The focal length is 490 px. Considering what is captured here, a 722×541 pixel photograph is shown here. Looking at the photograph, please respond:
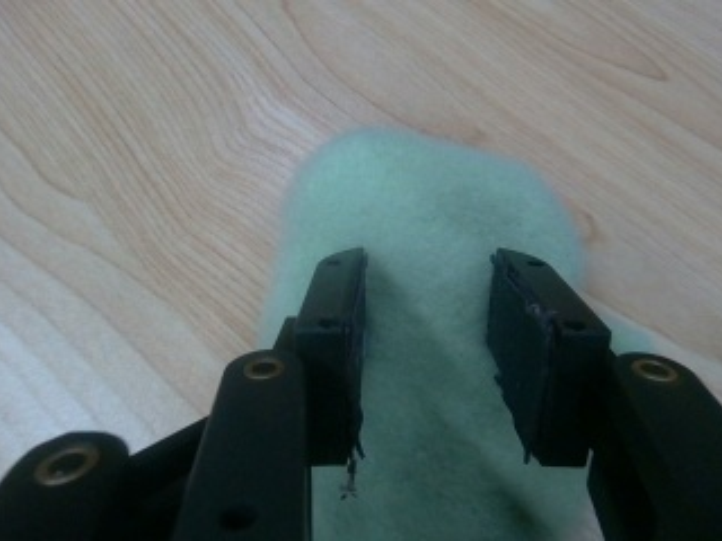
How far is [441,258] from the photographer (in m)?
0.115

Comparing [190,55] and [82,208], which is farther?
[190,55]

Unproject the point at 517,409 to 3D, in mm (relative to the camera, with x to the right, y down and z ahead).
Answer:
(27, 24, 84)

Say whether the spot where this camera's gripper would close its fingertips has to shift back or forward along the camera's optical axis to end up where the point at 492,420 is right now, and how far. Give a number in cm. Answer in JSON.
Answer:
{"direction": "back", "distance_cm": 1.8}

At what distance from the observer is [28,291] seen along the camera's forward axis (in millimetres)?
127

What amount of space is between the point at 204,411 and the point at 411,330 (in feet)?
0.169

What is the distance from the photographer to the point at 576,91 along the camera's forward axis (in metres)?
0.149

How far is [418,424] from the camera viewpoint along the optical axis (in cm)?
9.5

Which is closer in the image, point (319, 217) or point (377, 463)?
point (377, 463)

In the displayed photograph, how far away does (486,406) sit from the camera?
0.314ft

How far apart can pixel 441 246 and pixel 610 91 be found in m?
0.084

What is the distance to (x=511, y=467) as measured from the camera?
0.090 metres

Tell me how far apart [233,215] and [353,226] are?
0.122 feet

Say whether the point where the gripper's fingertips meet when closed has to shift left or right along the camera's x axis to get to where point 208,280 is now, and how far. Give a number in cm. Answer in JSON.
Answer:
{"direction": "left", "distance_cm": 5.2}

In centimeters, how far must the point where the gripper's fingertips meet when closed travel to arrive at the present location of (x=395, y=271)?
0.8

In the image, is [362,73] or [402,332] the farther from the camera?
[362,73]

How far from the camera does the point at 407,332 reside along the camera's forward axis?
106 mm

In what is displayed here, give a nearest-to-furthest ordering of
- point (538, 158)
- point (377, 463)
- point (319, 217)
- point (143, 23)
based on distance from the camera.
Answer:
point (377, 463) → point (319, 217) → point (538, 158) → point (143, 23)

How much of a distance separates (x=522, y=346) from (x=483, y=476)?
26 millimetres

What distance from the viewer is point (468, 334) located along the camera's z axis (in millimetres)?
106

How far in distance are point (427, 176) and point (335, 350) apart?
6.3 cm

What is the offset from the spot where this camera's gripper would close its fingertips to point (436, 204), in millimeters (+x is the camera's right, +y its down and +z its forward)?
(5, -23, 8)

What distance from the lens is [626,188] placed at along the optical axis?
135 mm

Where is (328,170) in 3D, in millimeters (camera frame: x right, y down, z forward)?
(-8, -26, 125)

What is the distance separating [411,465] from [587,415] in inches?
1.33

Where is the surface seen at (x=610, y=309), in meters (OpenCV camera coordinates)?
(0.063, 0.010, 0.122)

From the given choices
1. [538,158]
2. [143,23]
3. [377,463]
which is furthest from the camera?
[143,23]
